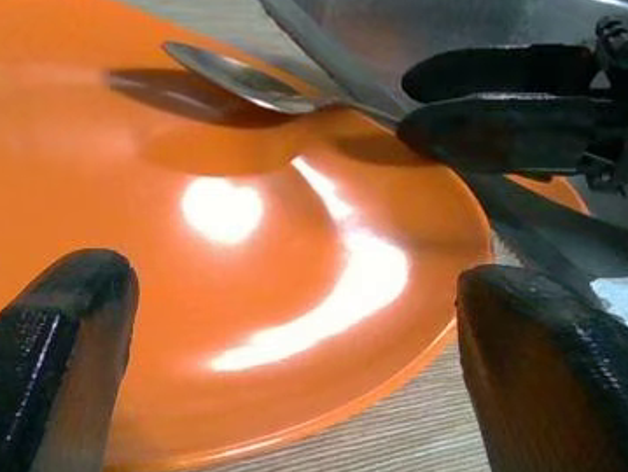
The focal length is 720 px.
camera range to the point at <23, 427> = 2 in.
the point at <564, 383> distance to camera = 3 in.
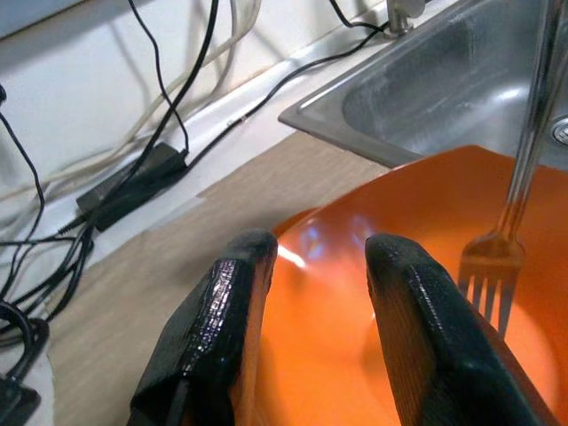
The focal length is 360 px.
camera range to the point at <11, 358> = 12 in.
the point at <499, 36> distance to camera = 24 in.
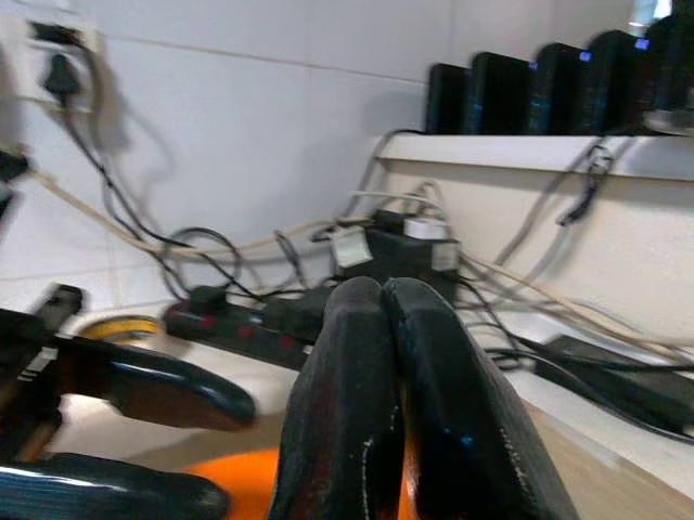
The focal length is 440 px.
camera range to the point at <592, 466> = 13 in.
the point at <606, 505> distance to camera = 11 in.
